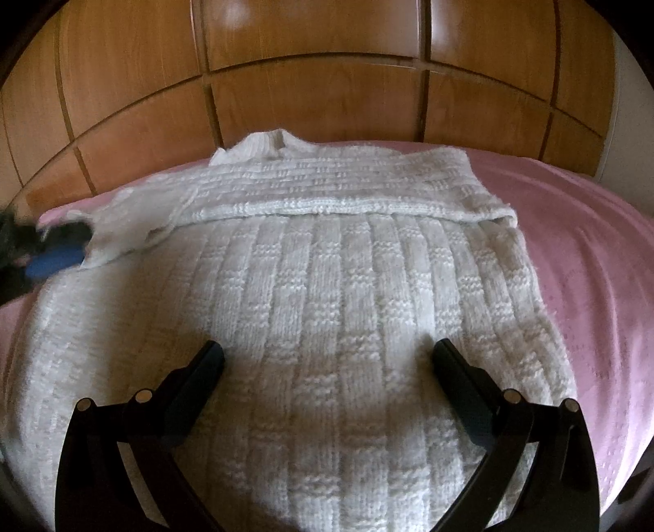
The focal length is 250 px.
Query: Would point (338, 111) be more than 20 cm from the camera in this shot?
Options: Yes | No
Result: Yes
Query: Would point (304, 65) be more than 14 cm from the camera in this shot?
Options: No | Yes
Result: Yes
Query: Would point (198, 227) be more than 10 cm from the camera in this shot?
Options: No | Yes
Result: Yes
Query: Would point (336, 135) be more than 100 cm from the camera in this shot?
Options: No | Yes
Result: No
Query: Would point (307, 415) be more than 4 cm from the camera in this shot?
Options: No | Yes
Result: Yes
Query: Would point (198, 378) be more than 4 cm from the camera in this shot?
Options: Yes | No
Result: Yes
